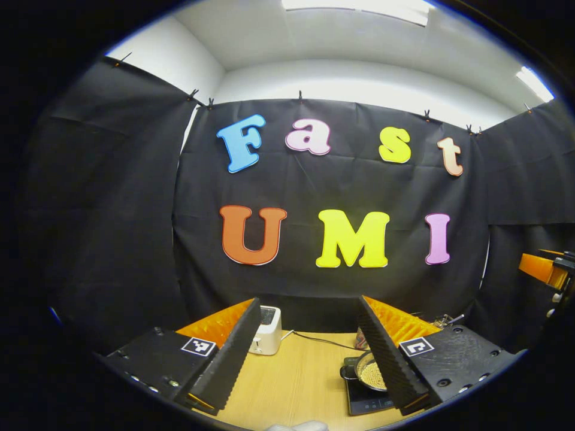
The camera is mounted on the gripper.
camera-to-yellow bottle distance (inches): No yellow bottle in view
camera range to the white toaster (inches): 21.2
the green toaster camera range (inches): Green toaster not visible
